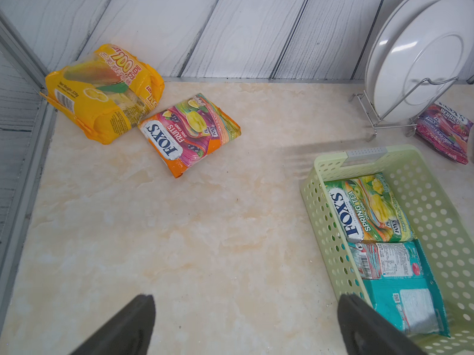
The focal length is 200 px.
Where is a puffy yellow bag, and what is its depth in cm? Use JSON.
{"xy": [105, 90], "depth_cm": 34.9}
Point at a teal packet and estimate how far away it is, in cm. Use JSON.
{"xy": [406, 299], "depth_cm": 30.1}
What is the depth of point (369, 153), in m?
0.330
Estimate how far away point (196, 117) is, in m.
0.391
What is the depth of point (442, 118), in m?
0.481
